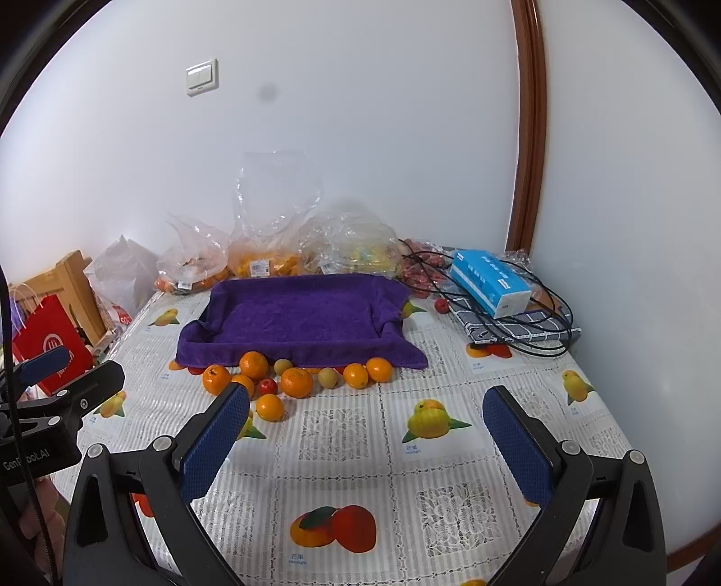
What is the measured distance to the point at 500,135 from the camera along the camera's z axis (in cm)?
53.5

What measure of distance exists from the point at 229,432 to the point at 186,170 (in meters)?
0.729

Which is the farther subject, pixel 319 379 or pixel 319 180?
pixel 319 180

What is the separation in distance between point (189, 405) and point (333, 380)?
0.213m

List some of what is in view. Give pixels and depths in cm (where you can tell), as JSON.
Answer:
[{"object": "lone orange", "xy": [269, 407], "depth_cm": 30.2}, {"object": "black cables", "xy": [531, 325]}]

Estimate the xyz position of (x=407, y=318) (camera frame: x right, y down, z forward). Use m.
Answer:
(0.072, 0.019, 0.484)

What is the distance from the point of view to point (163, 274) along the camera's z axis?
524 mm

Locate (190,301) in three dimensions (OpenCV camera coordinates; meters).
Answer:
(-0.395, -0.014, 0.534)

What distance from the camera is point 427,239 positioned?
69.6cm

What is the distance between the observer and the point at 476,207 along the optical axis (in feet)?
2.131

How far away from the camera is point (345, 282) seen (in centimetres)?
54.6

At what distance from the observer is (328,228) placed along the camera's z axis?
51.0 cm

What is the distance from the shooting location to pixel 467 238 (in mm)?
699

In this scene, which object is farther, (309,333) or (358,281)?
(358,281)

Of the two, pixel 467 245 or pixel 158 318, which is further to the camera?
pixel 467 245

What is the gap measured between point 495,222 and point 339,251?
1.453 feet

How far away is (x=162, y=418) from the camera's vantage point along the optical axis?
0.290 metres

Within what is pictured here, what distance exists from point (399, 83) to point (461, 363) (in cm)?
59.1
